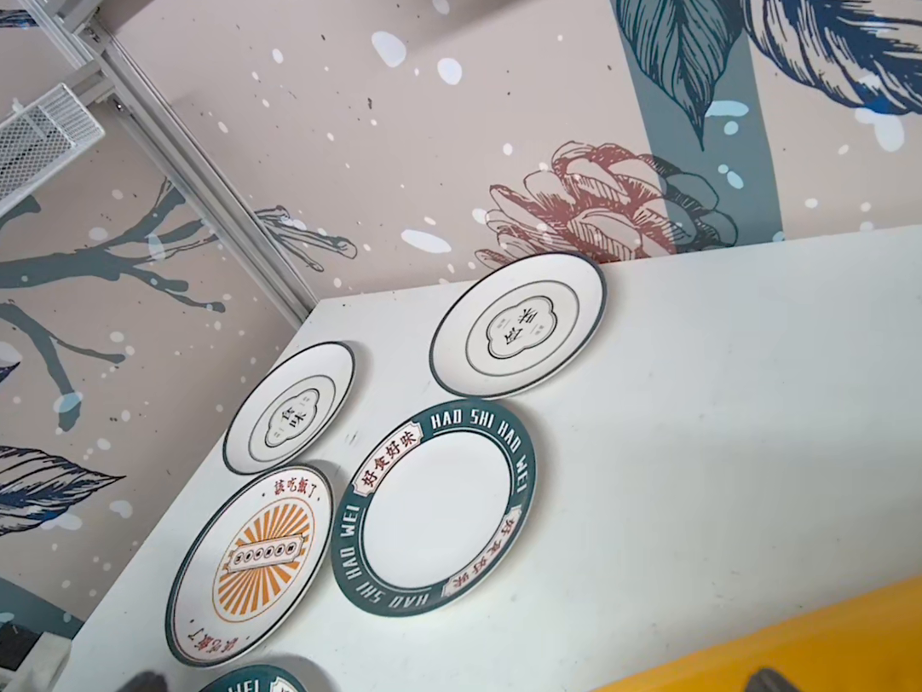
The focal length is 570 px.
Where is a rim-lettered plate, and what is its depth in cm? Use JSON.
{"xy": [439, 497], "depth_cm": 46.0}
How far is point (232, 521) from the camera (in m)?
0.570
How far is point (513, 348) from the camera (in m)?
0.534
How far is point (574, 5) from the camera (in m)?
0.431
